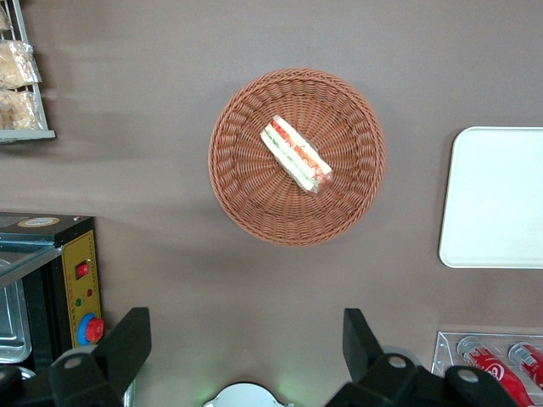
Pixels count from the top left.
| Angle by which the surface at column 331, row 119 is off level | 2 deg |
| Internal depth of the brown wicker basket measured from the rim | 4.5 cm |
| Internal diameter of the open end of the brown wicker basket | 27.3 cm |
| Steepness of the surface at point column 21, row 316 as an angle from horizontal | 26 deg |
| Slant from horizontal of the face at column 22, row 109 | 12 deg |
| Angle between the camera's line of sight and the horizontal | 77 deg |
